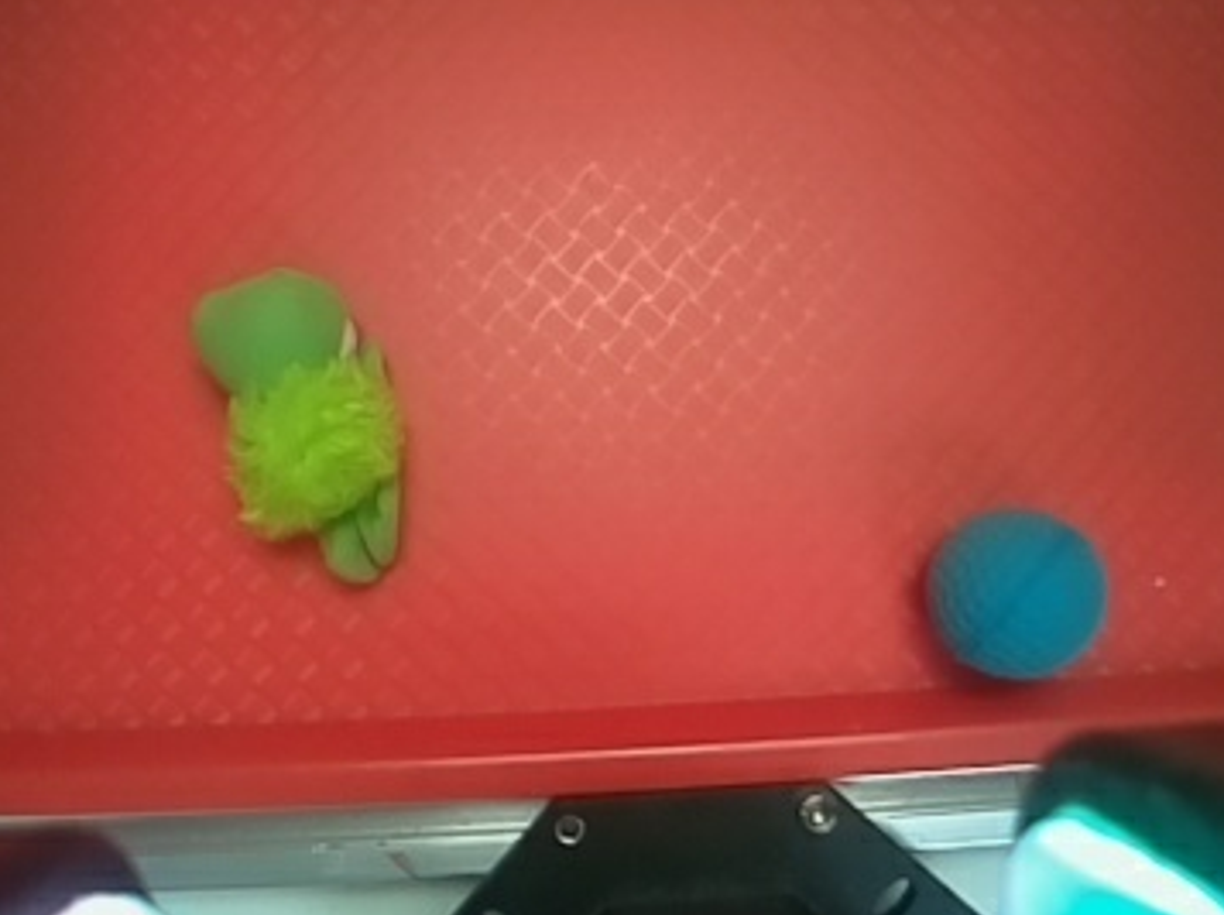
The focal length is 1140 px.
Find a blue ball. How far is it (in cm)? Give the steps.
Pixel: (1020, 594)
Opposite edges: (924, 594), (1105, 594)
Apparent size = 1105 - 924 = 181 px
Physical size ≈ 4.2 cm
Distance = focal length * physical size / apparent size = 1140 * 4.2 / 181 = 26.5 cm
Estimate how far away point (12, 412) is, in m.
0.288
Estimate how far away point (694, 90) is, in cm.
29.5
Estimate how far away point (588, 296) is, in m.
0.292
